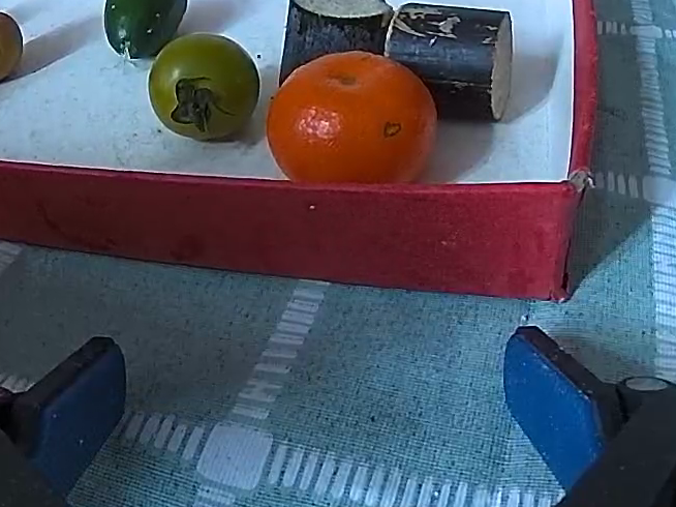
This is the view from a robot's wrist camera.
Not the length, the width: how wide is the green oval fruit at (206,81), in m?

I'd estimate 0.034m.

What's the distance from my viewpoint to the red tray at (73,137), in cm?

25.6cm, roughly.

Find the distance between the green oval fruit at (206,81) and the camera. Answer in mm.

229mm, roughly.

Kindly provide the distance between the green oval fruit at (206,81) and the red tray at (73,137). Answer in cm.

I get 5.9cm.

